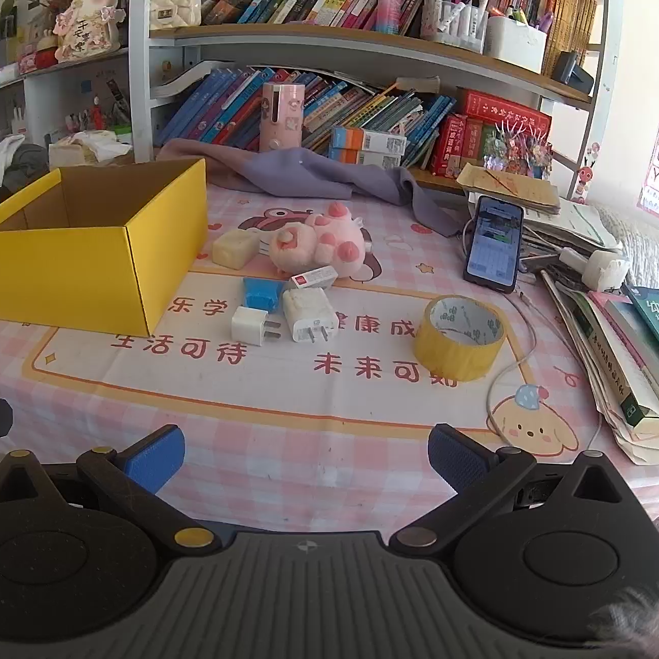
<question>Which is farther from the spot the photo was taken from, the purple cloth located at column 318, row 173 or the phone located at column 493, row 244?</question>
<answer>The purple cloth</answer>
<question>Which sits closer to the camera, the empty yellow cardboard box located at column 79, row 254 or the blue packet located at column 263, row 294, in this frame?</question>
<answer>The empty yellow cardboard box</answer>
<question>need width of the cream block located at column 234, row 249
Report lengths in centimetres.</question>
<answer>5.8 centimetres</answer>
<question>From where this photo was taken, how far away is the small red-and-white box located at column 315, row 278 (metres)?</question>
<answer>0.388 metres</answer>
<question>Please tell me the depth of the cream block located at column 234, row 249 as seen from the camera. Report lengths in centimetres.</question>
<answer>42.9 centimetres</answer>
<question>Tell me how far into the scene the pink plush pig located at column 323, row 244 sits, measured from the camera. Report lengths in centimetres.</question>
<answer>39.1 centimetres</answer>
